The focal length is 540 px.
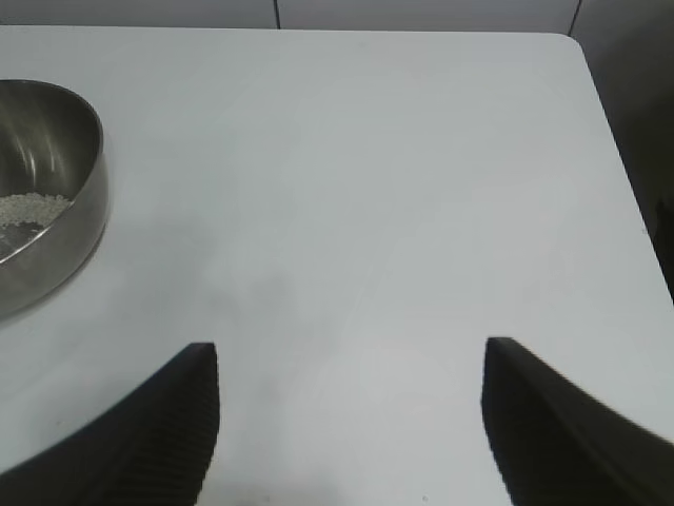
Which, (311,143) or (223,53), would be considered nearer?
(311,143)

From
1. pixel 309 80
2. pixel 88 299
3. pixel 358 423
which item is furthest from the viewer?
pixel 309 80

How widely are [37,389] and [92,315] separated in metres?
0.06

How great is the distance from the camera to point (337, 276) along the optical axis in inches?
16.00

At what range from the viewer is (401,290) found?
0.40m

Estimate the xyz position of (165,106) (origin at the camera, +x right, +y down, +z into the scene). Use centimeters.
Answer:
(-17.1, -13.2, 53.4)

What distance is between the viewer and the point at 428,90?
0.55 metres

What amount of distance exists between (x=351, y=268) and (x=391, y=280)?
1.26 inches

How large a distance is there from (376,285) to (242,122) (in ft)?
0.73

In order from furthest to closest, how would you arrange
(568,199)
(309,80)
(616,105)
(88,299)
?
(616,105), (309,80), (568,199), (88,299)

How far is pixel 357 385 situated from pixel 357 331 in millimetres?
39

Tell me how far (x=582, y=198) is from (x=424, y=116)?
0.16 metres

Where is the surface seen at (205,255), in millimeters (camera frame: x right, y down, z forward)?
(-104, 11, 418)

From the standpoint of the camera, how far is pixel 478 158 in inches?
19.25

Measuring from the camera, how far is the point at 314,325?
1.251 feet

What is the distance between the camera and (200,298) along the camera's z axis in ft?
1.30

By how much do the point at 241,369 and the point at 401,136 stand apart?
0.27 metres

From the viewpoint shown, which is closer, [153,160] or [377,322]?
[377,322]

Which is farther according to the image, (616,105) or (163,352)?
(616,105)

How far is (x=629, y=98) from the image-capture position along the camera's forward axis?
765 millimetres

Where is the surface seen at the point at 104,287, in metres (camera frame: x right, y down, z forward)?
(-0.173, 0.034, 0.400)

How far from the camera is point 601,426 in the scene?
82mm

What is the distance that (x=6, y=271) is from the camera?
33.1 centimetres
